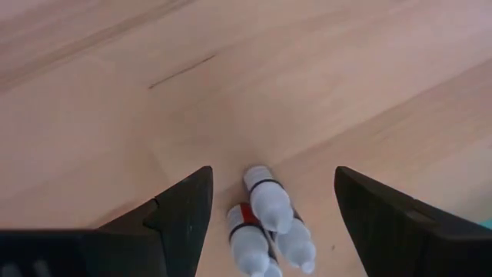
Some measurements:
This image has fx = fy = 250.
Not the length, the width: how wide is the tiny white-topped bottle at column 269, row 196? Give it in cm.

1.7 centimeters

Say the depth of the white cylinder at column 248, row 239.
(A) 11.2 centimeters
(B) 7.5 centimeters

A

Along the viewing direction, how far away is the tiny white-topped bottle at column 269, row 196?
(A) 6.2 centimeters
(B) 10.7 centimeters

B

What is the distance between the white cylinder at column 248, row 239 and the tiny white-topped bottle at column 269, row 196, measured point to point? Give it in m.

0.023 meters

